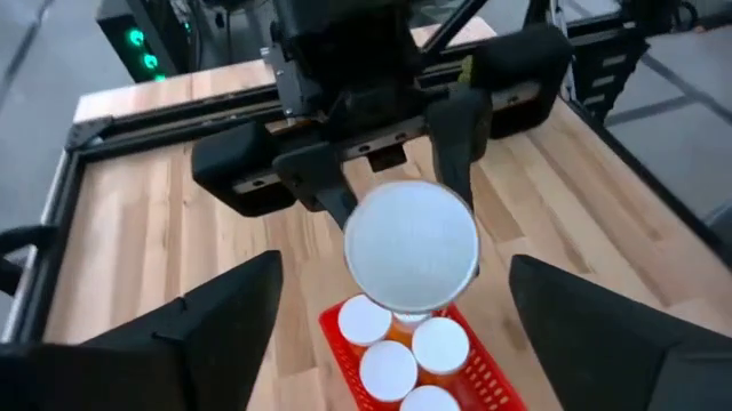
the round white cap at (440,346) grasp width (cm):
4.4
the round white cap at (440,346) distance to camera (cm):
29.6
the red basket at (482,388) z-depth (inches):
12.6
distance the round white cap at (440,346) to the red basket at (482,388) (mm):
65
